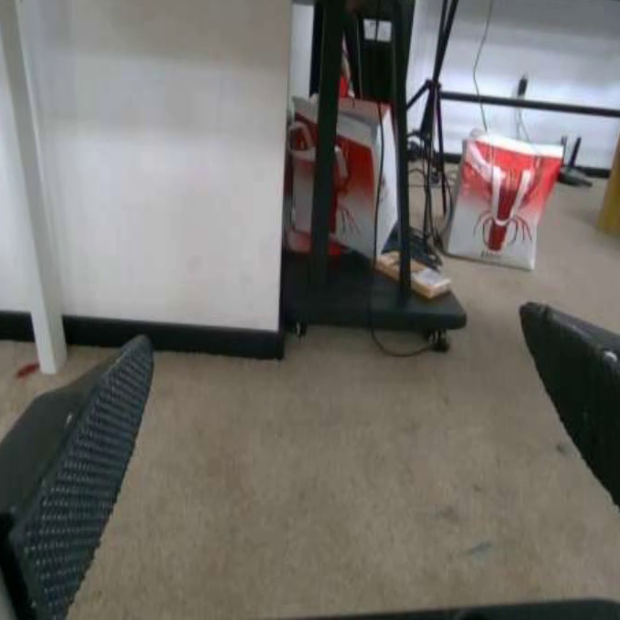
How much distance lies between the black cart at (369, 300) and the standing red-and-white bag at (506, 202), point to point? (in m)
~0.664 m

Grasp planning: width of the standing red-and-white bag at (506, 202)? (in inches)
~10.8 in

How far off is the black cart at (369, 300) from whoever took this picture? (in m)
~0.989 m

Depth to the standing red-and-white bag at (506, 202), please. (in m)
~1.378 m

